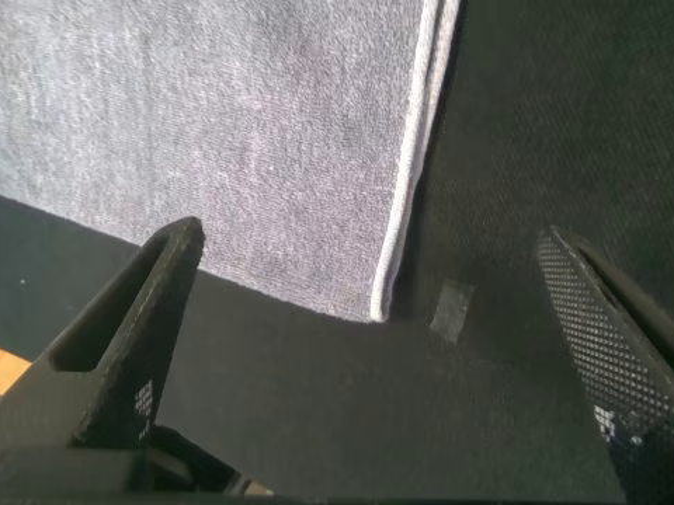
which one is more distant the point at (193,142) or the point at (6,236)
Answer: the point at (6,236)
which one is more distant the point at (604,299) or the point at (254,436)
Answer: the point at (254,436)
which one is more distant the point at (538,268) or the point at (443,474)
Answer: the point at (443,474)
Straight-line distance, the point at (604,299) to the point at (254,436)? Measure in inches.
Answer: approximately 10 inches
